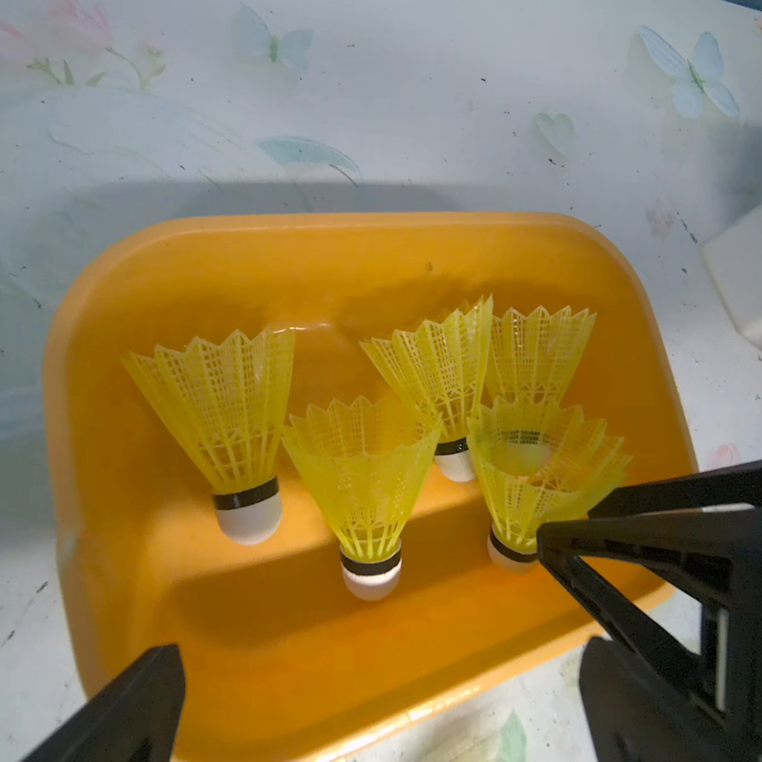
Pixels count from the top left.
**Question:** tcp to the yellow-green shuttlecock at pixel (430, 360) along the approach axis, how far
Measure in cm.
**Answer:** 10.8 cm from the fingertips.

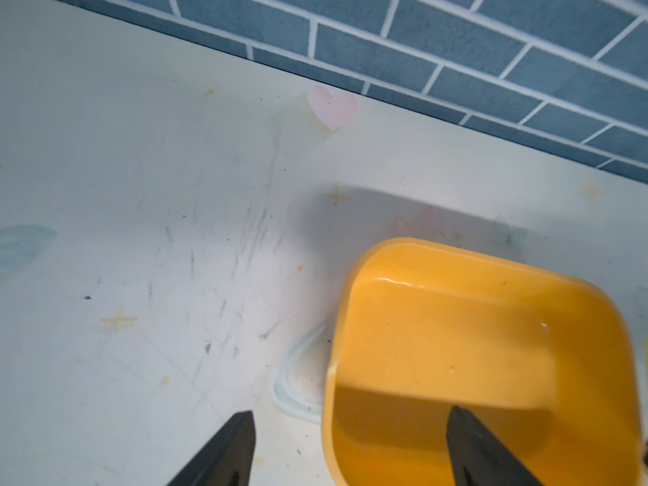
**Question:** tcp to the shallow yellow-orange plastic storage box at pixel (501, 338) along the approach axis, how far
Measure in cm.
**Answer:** 14.9 cm from the fingertips.

